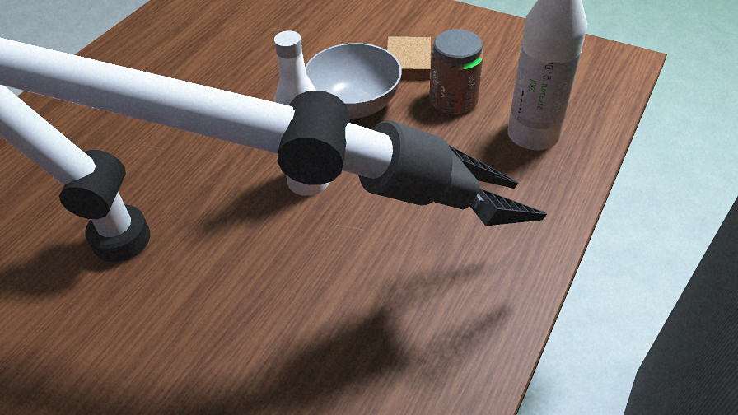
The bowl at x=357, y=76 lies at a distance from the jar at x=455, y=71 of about 0.184 m.
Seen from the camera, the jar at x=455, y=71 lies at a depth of 0.923 m.
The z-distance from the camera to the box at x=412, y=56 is 1.054 m.
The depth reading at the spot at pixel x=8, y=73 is 0.592 m.
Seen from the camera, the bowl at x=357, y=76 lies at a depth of 1.039 m.
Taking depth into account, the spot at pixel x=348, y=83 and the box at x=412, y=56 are 0.114 m apart.
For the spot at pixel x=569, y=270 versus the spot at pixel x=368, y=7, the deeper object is the spot at pixel x=368, y=7.
